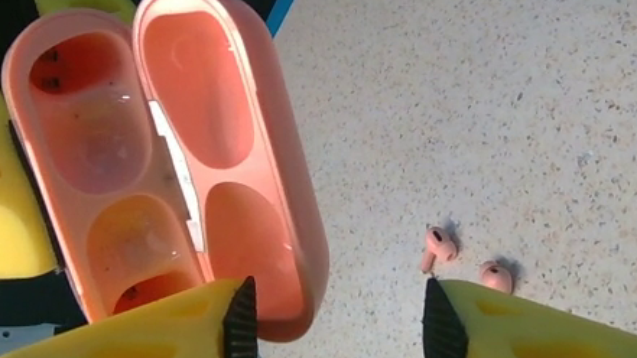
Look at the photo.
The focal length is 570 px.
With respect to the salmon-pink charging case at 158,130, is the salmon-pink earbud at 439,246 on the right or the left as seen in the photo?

Right

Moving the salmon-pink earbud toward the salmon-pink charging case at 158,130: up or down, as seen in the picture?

Up

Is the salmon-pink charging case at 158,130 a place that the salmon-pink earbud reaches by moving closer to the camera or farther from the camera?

Closer

